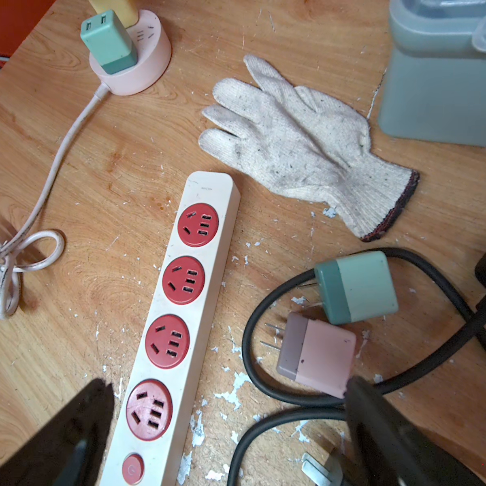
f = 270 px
To line the white power strip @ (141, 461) up with the gripper, the robot's other arm would have to move it in this image to the right.
The green plug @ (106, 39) is the target; the vertical direction the white power strip needs to travel in the image is up.
Looking at the green plug, you'd find the gripper off to the right in this shot.
versus the green plug, the white power strip in camera depth: closer
